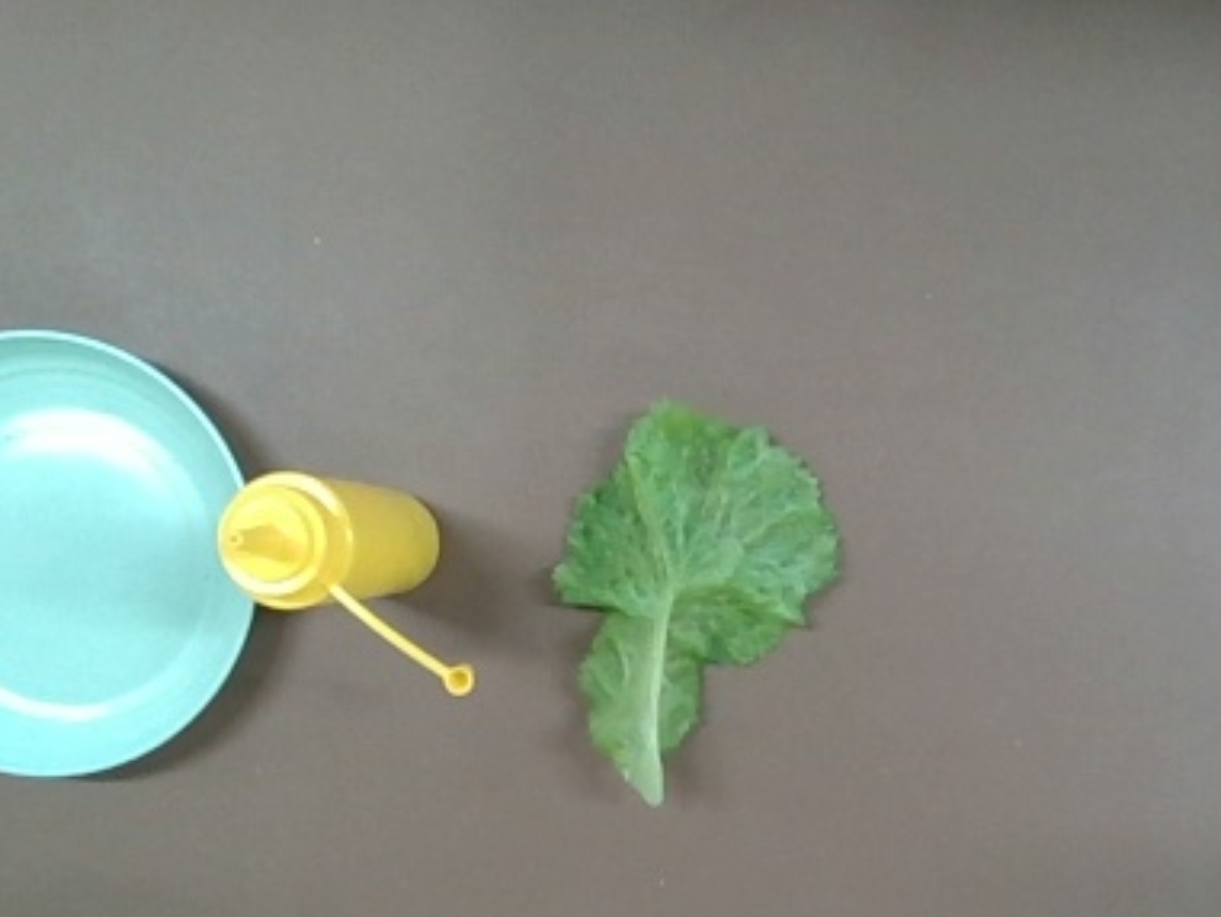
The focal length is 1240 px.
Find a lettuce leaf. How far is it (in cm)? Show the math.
Location: (703, 543)
Edges: (584, 693), (780, 447)
Span in pixels = √((780 − 584)² + (693 − 447)²) = 315 px
Actual span ≈ 14.1 cm
Distance = focal length × actual span ÷ span in pixels = 1240 × 14.1 ÷ 315 = 55.5 cm
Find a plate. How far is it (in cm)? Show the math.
Location: (33, 601)
Edges: (11, 331), (53, 775)
Span in pixels = √((53 − 11)² + (775 − 331)²) = 446 px
Actual span ≈ 20.0 cm
Distance = focal length × actual span ÷ span in pixels = 1240 × 20.0 ÷ 446 = 55.6 cm
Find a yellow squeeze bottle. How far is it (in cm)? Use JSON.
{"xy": [302, 537], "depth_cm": 41.9}
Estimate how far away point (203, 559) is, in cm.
56.3
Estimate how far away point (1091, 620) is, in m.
0.570
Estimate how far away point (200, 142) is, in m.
0.559
